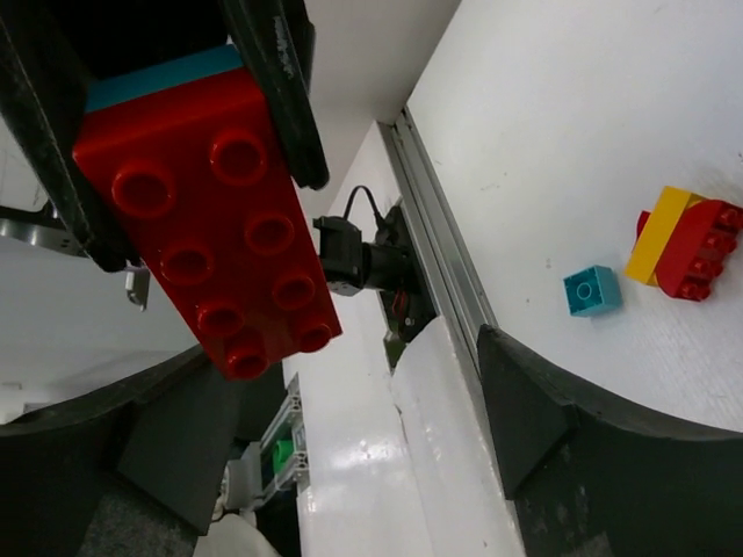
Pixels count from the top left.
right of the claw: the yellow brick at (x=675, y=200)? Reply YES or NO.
YES
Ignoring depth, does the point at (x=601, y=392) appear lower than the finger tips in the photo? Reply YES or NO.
YES.
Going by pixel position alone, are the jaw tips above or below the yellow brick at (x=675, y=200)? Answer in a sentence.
The jaw tips appear below the yellow brick at (x=675, y=200) in the image.
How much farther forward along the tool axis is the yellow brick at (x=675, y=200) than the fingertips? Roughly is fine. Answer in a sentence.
Depth-wise, along the approach, the yellow brick at (x=675, y=200) lies in front of the fingers by 5 in.
